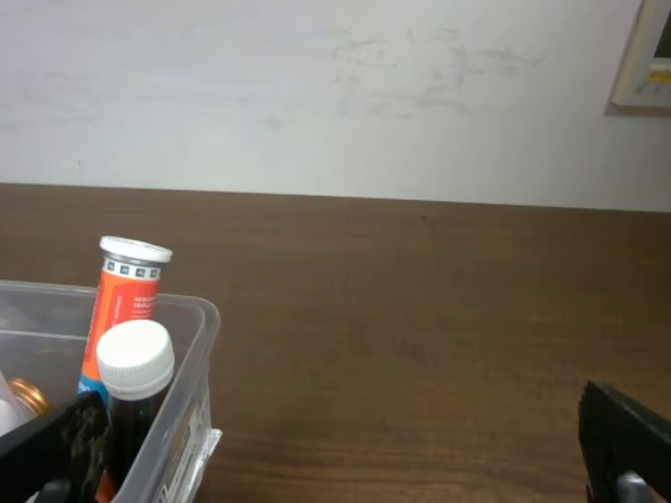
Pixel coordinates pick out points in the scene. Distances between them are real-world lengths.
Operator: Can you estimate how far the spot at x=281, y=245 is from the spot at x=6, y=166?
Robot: 42.4 cm
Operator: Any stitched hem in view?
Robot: no
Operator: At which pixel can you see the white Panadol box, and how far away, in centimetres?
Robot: I don't see a white Panadol box.
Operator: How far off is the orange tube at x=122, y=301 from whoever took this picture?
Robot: 21.2 cm
